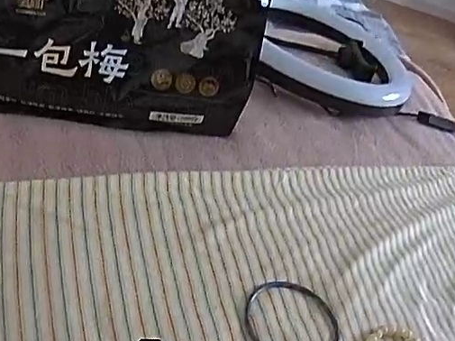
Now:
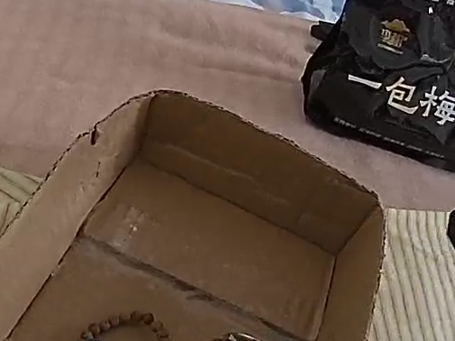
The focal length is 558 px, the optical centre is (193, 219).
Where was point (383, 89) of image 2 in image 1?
[31, 56]
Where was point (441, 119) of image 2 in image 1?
[108, 76]
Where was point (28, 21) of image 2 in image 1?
out of view
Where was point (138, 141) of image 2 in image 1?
out of view
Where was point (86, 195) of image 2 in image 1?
out of view
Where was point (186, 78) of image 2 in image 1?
out of view
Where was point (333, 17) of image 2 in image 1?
out of view
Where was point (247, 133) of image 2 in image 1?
out of view
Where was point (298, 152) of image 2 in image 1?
out of view
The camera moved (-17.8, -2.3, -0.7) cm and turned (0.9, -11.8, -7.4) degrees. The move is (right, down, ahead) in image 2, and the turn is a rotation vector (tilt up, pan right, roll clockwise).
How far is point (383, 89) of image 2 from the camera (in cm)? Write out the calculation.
In image 1: (31, 56)
Lens distortion: too large to triangulate
Depth ≈ 43.1 cm
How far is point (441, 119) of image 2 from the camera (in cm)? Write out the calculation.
In image 1: (108, 76)
Lens distortion: too large to triangulate
Depth ≈ 44.3 cm
